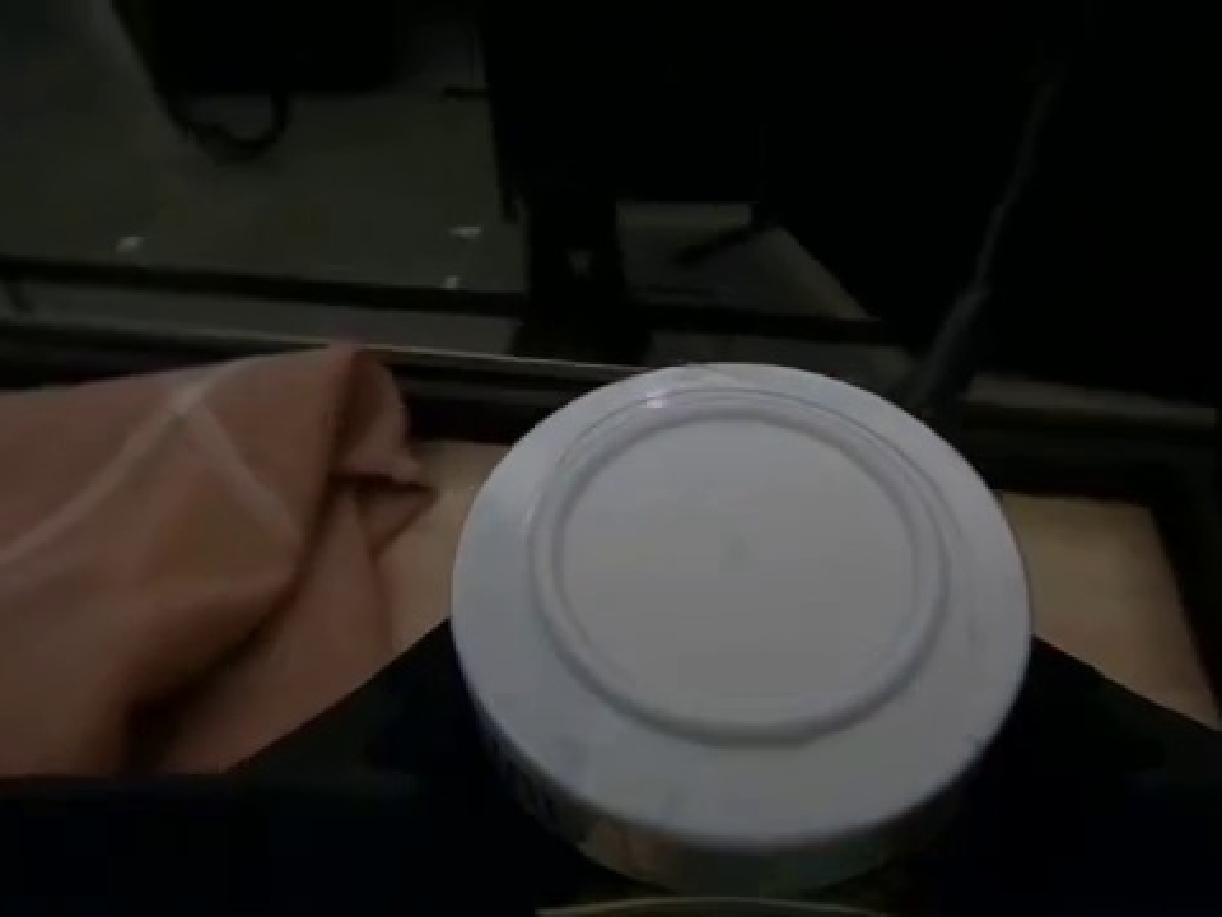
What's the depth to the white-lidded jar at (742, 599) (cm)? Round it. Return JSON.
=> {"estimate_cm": 7}
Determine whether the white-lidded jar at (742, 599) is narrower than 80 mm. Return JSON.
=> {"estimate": true}
